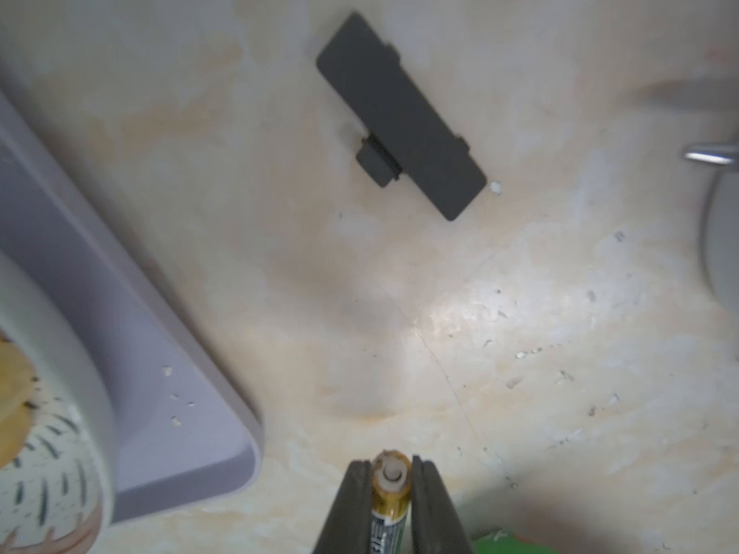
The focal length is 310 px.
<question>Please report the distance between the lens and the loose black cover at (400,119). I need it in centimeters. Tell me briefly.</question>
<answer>About 8.7 centimeters.</answer>
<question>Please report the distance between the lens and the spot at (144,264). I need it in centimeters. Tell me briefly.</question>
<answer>About 11.5 centimeters.</answer>
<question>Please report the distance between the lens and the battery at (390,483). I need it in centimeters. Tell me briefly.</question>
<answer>About 8.6 centimeters.</answer>
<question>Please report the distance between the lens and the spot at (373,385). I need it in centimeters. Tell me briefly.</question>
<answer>About 13.0 centimeters.</answer>
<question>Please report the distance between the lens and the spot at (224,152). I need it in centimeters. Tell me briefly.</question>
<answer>About 9.7 centimeters.</answer>
